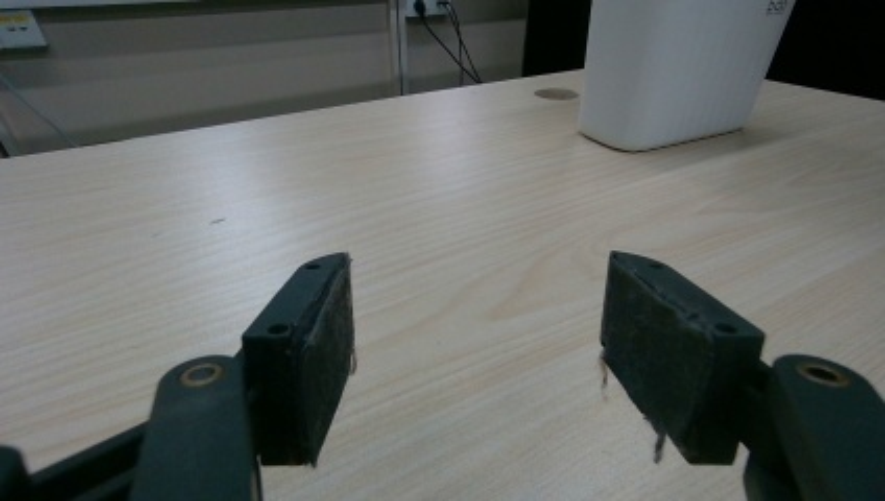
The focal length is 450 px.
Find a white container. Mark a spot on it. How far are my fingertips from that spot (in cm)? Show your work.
Where the fingertips would meet: at (483, 275), depth ≈ 11.2 cm
White container: at (681, 53), depth ≈ 30.5 cm
Ahead = object depth − fingertip depth = 30.5 − 11.2 = 19.3 cm
Right of the fingertips ≈ 15.3 cm
Down from the fingertips ≈ -14.0 cm
Straight-line distance = √(ahead² + right² + down²) = √(19.3² + 15.3² + (-14.0)²) = 28.3 cm
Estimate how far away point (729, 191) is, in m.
0.29
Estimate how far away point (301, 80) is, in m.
1.49
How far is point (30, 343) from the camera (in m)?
0.18
